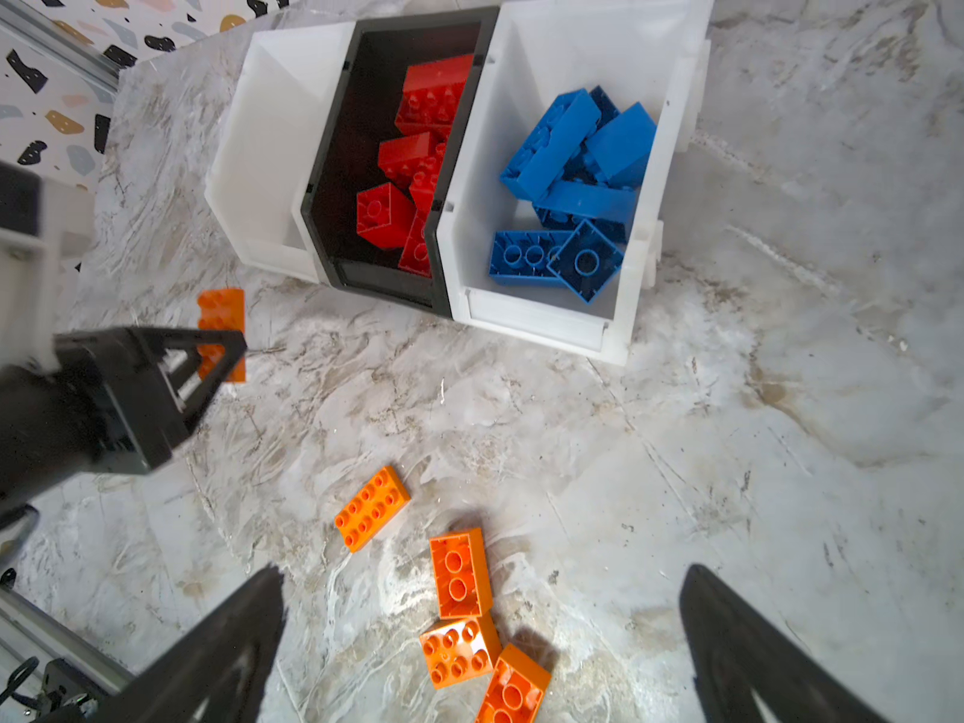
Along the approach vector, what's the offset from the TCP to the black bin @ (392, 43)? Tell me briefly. 30.2 cm forward.
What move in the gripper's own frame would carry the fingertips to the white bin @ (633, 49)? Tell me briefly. You'd move 9.1 cm right, 13.2 cm up and 22.5 cm forward.
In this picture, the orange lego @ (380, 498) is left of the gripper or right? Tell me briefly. Going by the photo, left.
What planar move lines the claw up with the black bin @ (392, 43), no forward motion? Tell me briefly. Shift 6.2 cm left and 14.7 cm up.
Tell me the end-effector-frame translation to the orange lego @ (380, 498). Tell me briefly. Shift 7.7 cm left, 14.7 cm down and 17.6 cm forward.
